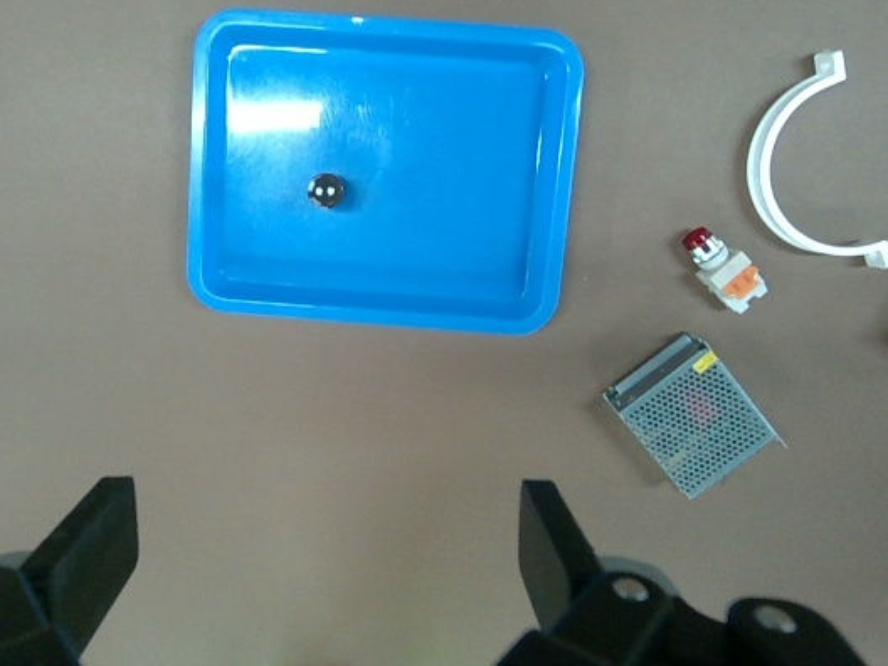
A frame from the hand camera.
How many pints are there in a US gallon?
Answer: 8 pints
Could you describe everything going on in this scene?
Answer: A shiny blue tray with a small dark ball in it sits on a plain brownish-grey surface. To its right are a white curved piece, a push-button-like part with a red top and an orange section, and a grey metal box with a perforated cover. Black gripper fingers reach in from the bottom of the view.
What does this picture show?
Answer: It shows a robot gripper's view of a tabletop with a blue tray holding a dark ball, plus a few hardware parts off to the right.
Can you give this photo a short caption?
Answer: Blue tray and hardware parts below a gripper
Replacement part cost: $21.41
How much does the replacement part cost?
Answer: The replacement part costs $21.41.
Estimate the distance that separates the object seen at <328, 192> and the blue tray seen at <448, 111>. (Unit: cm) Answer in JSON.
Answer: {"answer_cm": 13.5}
